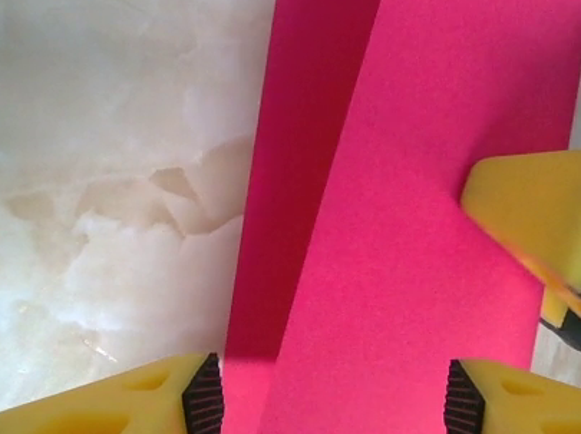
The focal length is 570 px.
To center on the sheet located at (441, 189), the arm must translate right.
Relative to the camera, the sheet located at (441, 189) sits at a depth of 154 mm.
